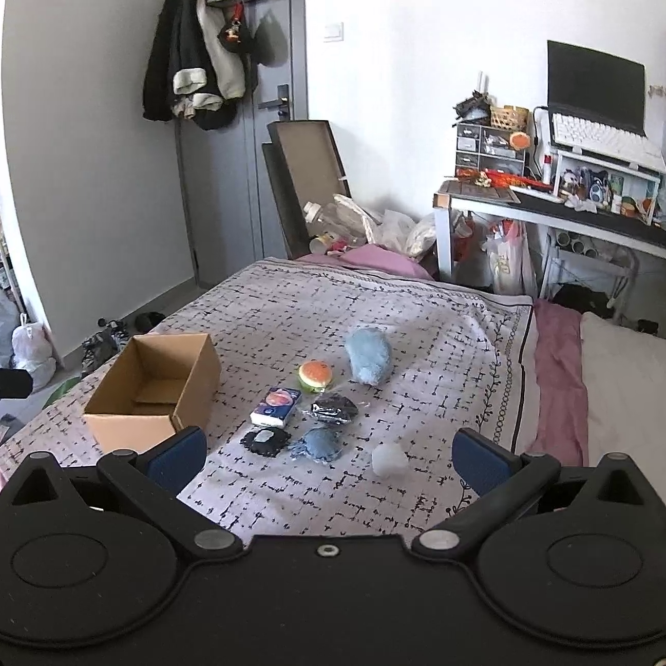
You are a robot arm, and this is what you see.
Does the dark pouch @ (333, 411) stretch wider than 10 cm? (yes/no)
no

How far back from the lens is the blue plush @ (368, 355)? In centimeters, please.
~58.7 cm

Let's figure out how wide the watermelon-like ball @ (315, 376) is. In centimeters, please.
~5.4 cm

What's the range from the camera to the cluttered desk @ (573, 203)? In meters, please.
~0.815 m

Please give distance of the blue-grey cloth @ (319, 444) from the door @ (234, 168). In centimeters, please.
~153.1 cm

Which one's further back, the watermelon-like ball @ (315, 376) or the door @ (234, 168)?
the door

